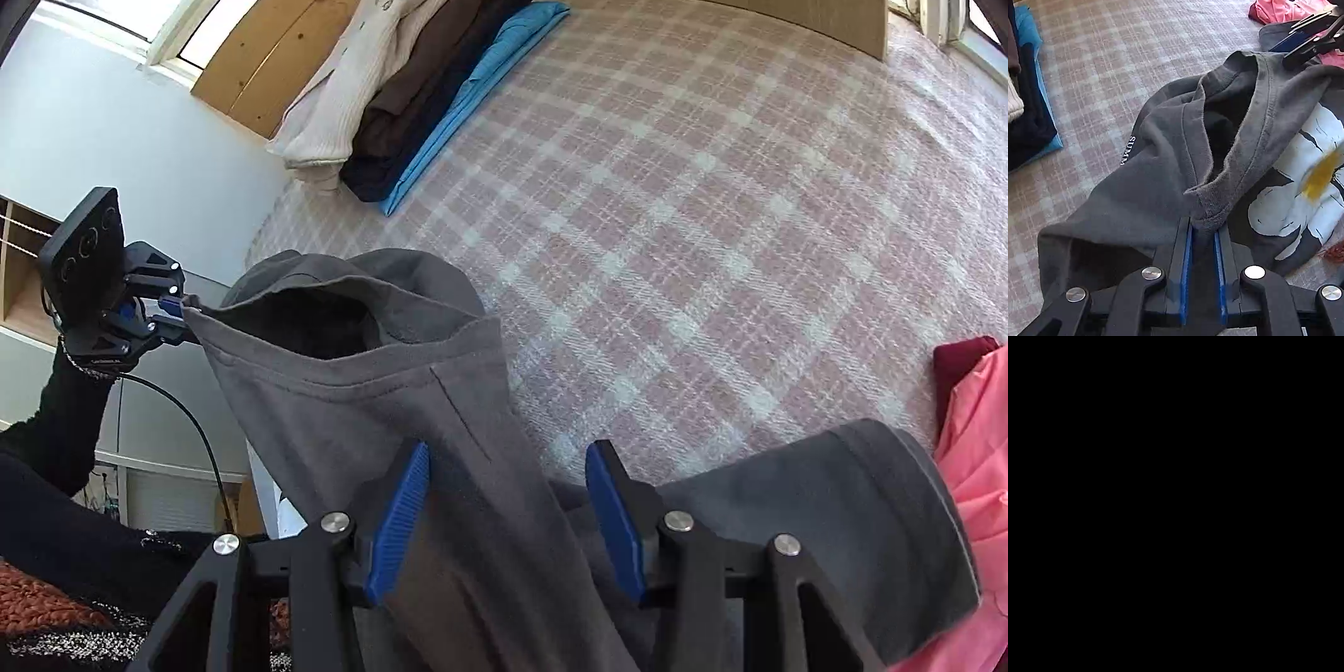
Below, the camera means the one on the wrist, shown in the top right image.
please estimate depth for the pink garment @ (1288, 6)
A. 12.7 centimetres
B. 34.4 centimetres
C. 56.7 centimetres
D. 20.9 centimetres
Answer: B. 34.4 centimetres
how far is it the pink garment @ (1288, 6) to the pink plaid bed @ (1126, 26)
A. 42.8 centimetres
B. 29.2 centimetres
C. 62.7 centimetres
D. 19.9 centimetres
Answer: B. 29.2 centimetres
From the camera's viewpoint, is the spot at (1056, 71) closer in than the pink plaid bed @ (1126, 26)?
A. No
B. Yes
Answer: B. Yes
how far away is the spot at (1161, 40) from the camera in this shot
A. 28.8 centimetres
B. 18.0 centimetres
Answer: A. 28.8 centimetres
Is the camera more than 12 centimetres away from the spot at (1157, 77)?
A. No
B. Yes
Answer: B. Yes
